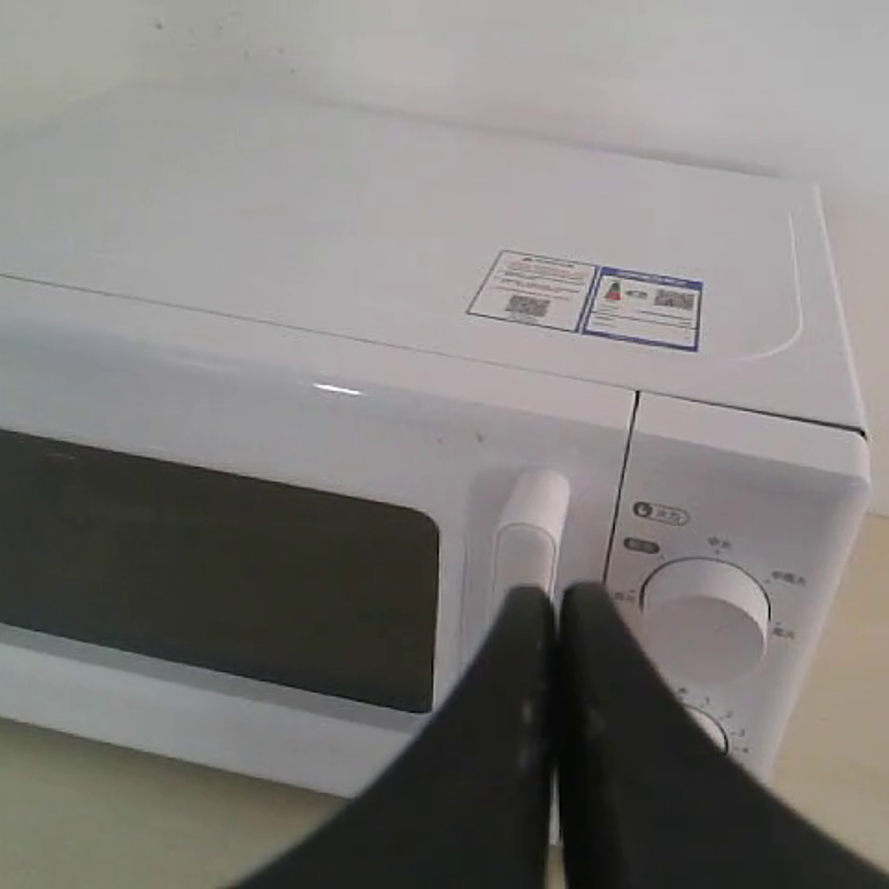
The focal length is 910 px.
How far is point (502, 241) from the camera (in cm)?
41.8
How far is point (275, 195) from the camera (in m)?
0.44
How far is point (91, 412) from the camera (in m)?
0.34
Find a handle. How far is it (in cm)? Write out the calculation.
Pixel: (528, 536)
Endpoints: (497, 531), (561, 542)
Span in the image = √((561 - 497)² + (542 - 531)²) = 65 px
Real span ≈ 2.1 cm
Depth = focal length · real span / span in the image = 910 · 2.1 / 65 = 29.4 cm
